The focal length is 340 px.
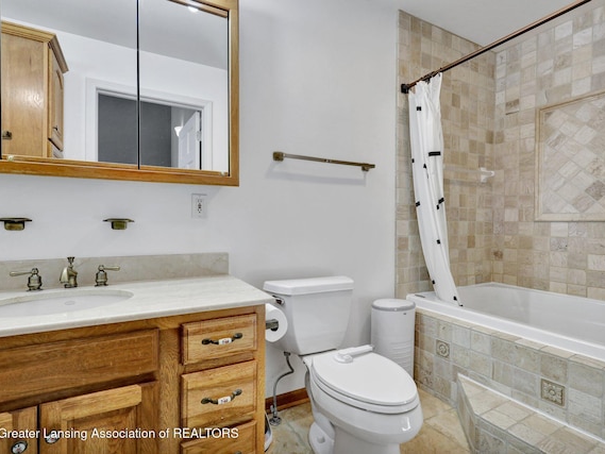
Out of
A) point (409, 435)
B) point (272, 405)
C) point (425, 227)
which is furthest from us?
point (425, 227)

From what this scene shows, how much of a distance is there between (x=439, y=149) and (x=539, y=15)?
126 centimetres

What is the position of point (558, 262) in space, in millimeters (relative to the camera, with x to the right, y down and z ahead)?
(1878, 257, 2478)

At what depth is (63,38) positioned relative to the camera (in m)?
1.34

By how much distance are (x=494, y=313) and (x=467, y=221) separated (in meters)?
0.77

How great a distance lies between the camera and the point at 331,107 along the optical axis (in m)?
2.10

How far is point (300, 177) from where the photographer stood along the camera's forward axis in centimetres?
198

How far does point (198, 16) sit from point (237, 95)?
39cm

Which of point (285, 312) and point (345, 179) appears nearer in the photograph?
point (285, 312)

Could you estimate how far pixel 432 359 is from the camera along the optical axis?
2.10 metres

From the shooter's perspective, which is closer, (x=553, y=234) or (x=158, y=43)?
(x=158, y=43)

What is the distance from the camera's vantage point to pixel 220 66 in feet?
5.33

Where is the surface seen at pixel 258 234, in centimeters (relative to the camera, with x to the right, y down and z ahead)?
(-24, 4, 185)

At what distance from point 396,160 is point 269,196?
1.01 m

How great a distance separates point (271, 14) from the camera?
6.16 ft

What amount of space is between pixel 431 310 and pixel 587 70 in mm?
1988

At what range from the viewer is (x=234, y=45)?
162 cm

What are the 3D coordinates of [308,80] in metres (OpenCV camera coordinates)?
(0.04, -0.87, 2.01)

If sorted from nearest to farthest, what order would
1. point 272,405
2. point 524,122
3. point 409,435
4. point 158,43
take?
point 409,435
point 158,43
point 272,405
point 524,122

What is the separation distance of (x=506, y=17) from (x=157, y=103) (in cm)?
248

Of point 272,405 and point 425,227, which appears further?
point 425,227

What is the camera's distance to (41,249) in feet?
4.52

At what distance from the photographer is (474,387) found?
182 cm
